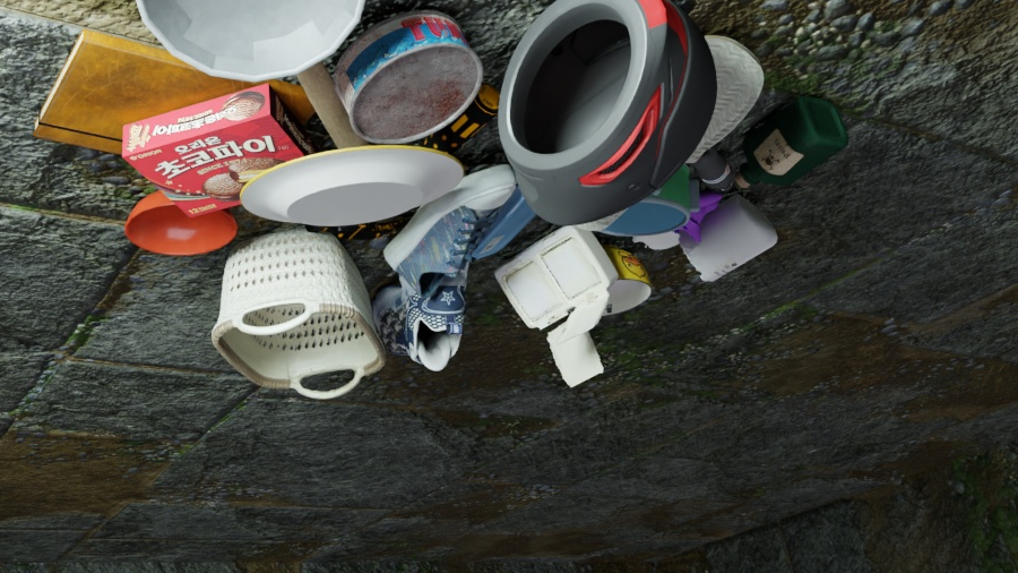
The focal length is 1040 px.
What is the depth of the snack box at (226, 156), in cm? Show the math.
Opposite edges: (140, 174), (298, 127)
Real size across the view ~ 16.2 cm
Size in the image = sqrt((298 - 140)**2 + (174 - 127)**2) = 165 px
Depth = focal length * real size / size in the image = 1040 * 16.2 / 165 = 102.1 cm
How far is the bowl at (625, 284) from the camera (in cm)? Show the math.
Opposite edges: (614, 246), (614, 314)
Real size across the view ~ 9.1 cm
Size in the image = 314 - 246 = 68 px
Depth = focal length * real size / size in the image = 1040 * 9.1 / 68 = 139.2 cm
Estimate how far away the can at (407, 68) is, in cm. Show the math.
Opposite edges: (344, 108), (472, 48)
Real size across the view ~ 12.8 cm
Size in the image = sqrt((472 - 344)**2 + (108 - 48)**2) = 141 px
Depth = focal length * real size / size in the image = 1040 * 12.8 / 141 = 94.4 cm
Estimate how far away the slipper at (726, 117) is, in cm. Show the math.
Opposite edges: (745, 45), (621, 234)
Real size across the view ~ 23.1 cm
Size in the image = sqrt((745 - 621)**2 + (234 - 45)**2) = 226 px
Depth = focal length * real size / size in the image = 1040 * 23.1 / 226 = 106.3 cm
